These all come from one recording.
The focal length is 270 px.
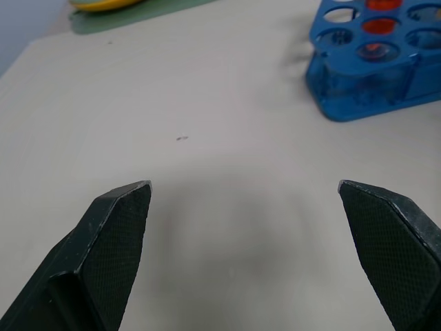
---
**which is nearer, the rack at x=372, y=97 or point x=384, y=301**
Point x=384, y=301

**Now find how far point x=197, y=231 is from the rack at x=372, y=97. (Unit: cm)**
About 16.5 cm

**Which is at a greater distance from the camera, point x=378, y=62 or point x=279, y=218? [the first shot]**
Point x=378, y=62

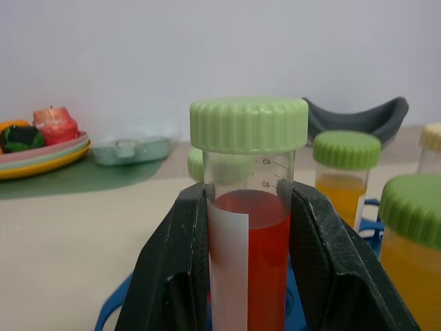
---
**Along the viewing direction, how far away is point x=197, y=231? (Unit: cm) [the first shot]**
About 16.2 cm

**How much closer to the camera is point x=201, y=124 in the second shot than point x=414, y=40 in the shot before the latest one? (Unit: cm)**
11.7 cm

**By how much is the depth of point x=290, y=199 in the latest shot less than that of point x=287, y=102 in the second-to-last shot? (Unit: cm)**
14.9 cm

